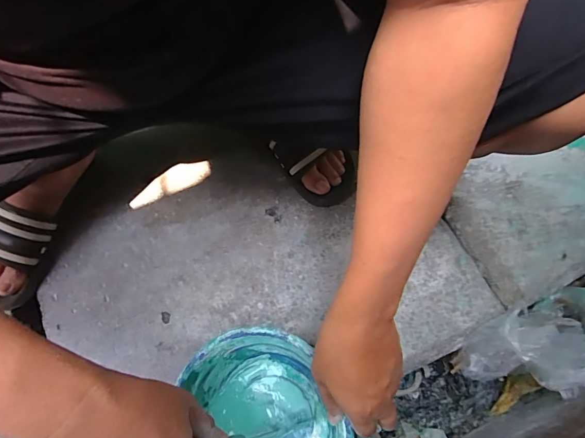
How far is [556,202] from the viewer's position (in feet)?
1.947

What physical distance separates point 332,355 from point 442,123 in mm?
199

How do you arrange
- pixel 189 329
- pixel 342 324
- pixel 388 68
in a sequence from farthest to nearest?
1. pixel 189 329
2. pixel 342 324
3. pixel 388 68

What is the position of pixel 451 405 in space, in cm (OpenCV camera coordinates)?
(23.4, 27.6, 56.0)

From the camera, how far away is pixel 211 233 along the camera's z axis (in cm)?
57.1

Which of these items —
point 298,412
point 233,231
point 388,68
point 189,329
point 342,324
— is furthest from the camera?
point 233,231

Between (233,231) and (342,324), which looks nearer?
(342,324)

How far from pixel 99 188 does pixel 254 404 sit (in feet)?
1.250

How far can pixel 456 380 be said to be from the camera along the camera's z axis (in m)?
0.565

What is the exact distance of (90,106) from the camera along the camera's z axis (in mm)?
322

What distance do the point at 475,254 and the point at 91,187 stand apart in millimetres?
574

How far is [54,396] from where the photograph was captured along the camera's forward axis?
8.45 inches

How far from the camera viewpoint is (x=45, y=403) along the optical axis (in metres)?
0.212

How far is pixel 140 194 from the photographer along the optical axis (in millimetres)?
598

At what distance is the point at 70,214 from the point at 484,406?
0.664 metres

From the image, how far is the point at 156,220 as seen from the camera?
582mm

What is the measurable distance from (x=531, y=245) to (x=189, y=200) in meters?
0.513

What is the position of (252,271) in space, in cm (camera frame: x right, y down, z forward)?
(-5.6, 7.4, 54.2)

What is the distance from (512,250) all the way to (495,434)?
0.251 m

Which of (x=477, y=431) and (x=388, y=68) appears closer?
(x=388, y=68)

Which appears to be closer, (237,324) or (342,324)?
(342,324)

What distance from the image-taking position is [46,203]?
0.531 metres

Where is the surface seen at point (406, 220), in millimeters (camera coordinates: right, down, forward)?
(82, 2, 279)
